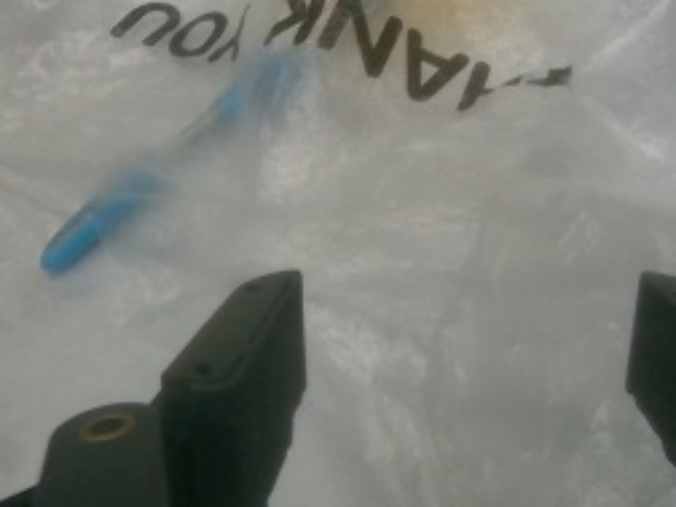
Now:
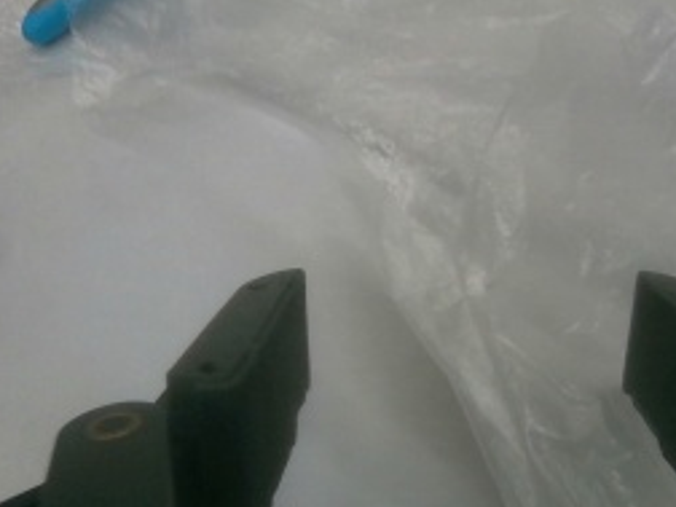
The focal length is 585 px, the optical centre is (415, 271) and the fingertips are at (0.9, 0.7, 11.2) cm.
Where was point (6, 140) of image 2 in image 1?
[26, 357]
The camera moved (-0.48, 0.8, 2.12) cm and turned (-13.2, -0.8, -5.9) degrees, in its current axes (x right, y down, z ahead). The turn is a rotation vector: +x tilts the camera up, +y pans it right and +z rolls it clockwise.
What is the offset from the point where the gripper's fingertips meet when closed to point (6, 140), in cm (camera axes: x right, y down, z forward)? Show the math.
Same point in image 1: (26, 357)
Lens distortion: small
Corrected for the turn = (26, 357) rotated by (13.2, 0.8, 5.9) degrees = (38, 182)
Shift in y = 182 - 140 = 42 px
Pixels from centre = 182 - 271 = -89 px
Depth = (focal length · move down - pixels from centre · move ahead) / shift = (585 · 0.8 - (-89) · 2.12) / 42 = (468 - (-188.68)) / 42 = 656.68 / 42 = 15.6 cm
Right of the camera = (x - centre x) · depth / focal length = (6 - 415) · 15.6 / 585 = -10.9 cm
Down from the camera = (y - centre y) · depth / focal length = (140 - 271) · 15.6 / 585 = -3.5 cm
From the fingertips = (right, down, depth) - fingertips = (-10.9, -3.5, 15.6) - (0.9, 0.7, 11.2) = (-11.8, -4.2, 4.4) cm
Is that point where the fingertips would close? no
